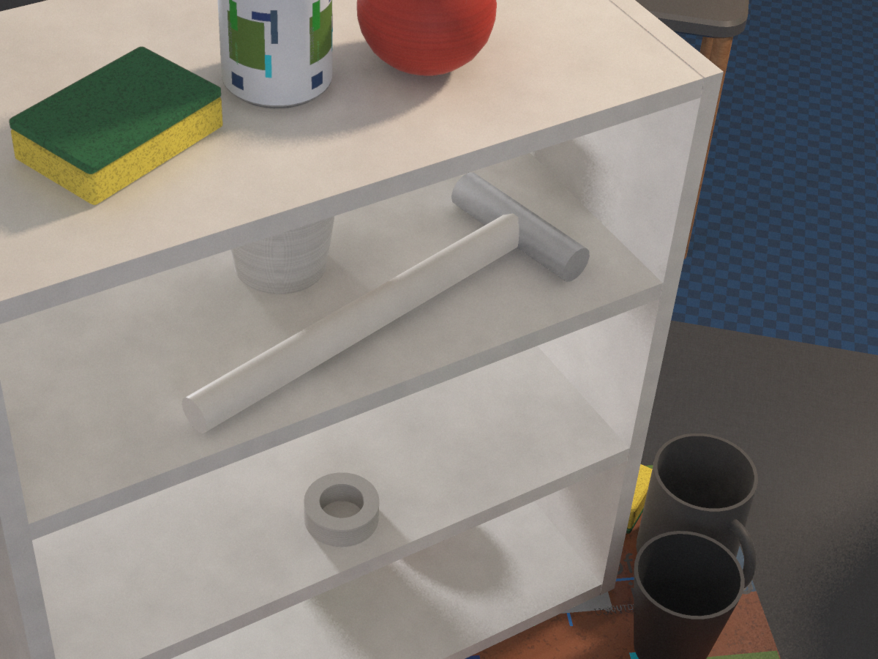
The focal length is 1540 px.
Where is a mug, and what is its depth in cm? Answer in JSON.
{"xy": [705, 485], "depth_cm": 134.7}
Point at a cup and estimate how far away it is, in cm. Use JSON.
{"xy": [685, 589], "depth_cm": 127.1}
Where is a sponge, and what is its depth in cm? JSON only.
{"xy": [116, 124], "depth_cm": 84.1}
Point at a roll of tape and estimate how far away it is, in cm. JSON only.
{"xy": [341, 526], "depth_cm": 108.9}
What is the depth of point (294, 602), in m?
1.077
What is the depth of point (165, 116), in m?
0.849
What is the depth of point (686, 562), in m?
1.256
